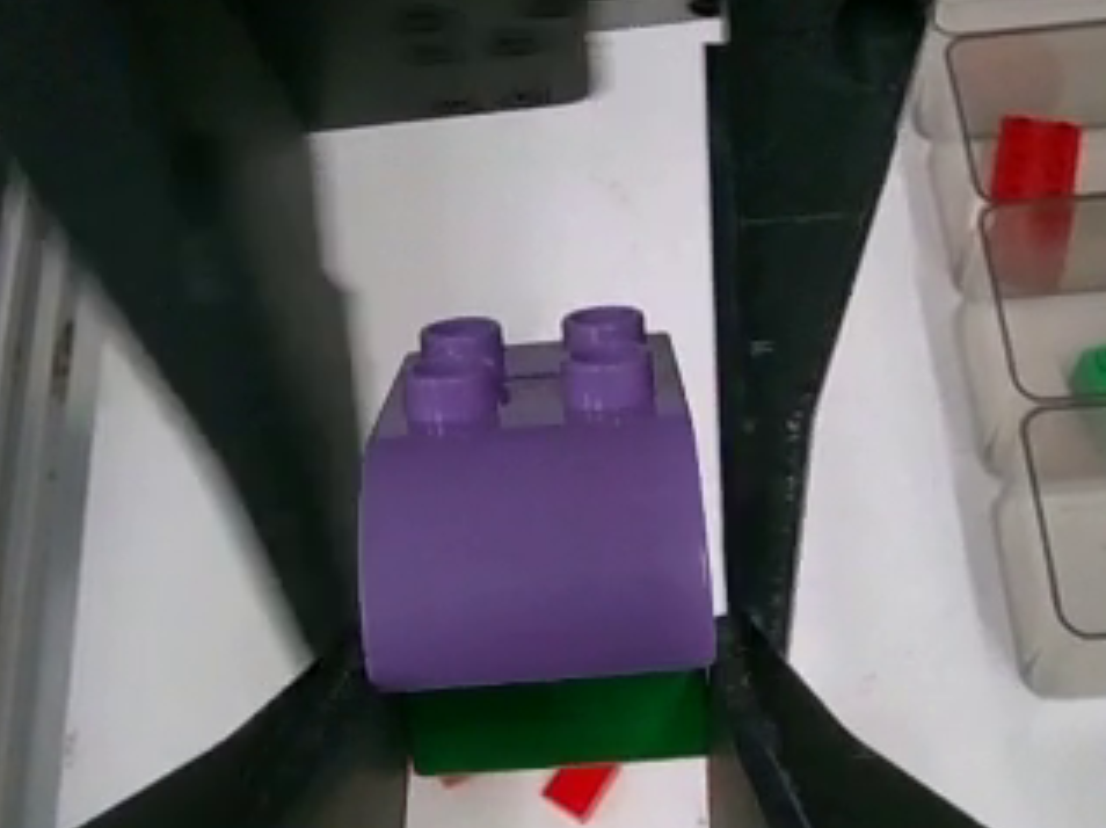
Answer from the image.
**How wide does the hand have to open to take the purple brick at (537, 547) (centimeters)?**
3.1

